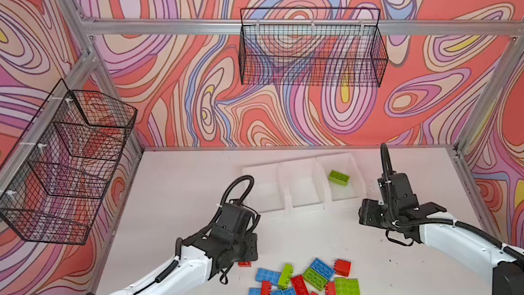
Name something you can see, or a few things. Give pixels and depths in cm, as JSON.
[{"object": "small red lego brick", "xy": [341, 267], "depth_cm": 92.4}, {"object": "green lego brick narrow", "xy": [288, 268], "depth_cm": 91.3}, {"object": "blue lego brick", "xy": [272, 276], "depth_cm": 90.5}, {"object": "blue lego brick", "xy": [324, 270], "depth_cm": 91.9}, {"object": "green lego brick tilted", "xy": [319, 281], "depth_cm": 89.5}, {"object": "red lego brick upright", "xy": [330, 289], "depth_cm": 87.3}]
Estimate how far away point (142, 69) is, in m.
1.03
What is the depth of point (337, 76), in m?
1.07
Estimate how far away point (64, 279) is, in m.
0.86
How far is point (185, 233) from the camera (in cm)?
64.4
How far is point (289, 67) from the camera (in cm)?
105.2
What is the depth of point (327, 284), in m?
0.89
